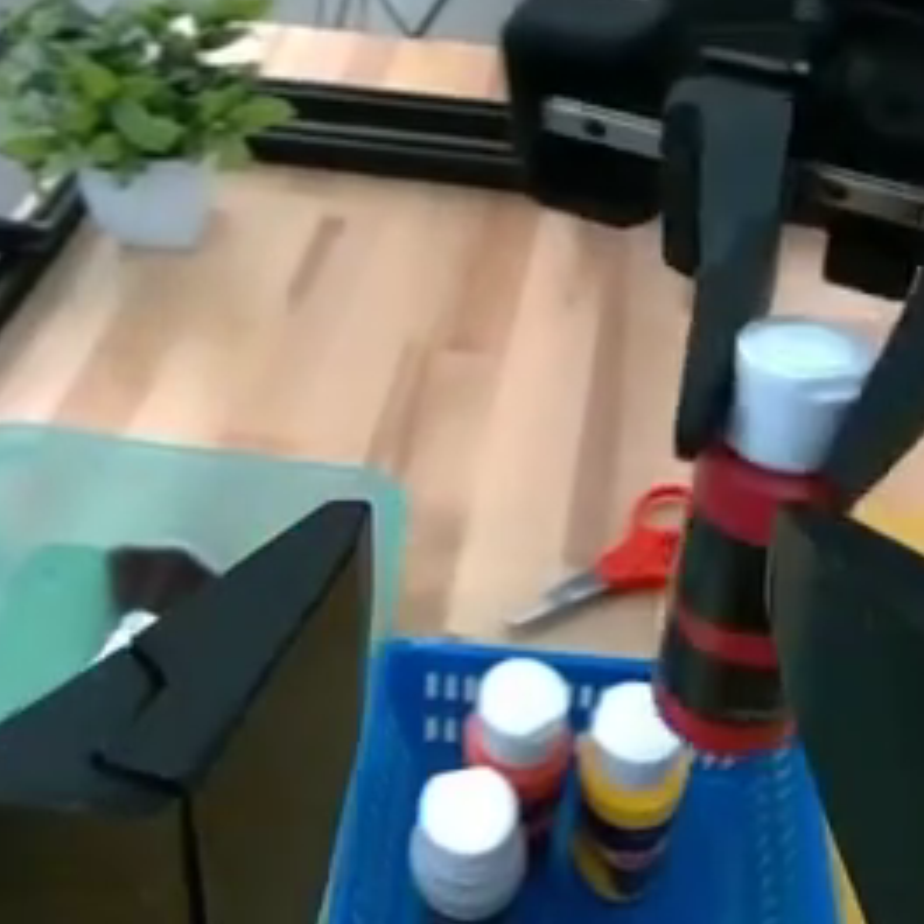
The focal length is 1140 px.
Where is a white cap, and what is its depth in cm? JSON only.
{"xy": [635, 743], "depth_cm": 33.6}
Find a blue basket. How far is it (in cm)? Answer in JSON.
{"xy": [736, 908], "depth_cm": 39.7}
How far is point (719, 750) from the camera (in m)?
0.257
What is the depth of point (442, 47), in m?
0.839
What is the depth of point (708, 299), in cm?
23.1
